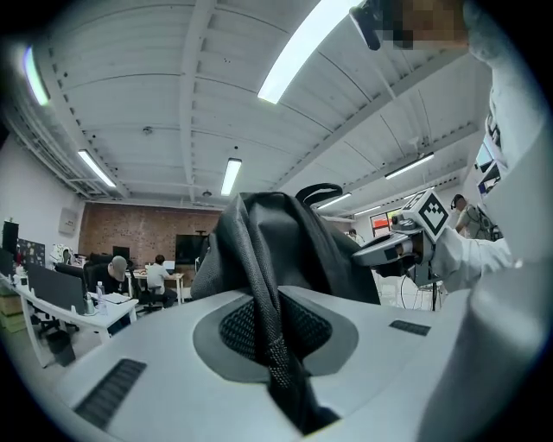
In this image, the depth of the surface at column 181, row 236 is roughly 2.69 m.
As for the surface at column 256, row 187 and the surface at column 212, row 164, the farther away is the surface at column 256, row 187.
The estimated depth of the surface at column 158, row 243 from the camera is 2.69 m.
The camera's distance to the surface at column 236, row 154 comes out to 2.05 m.
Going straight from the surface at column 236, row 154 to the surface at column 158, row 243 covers 2.96 m.
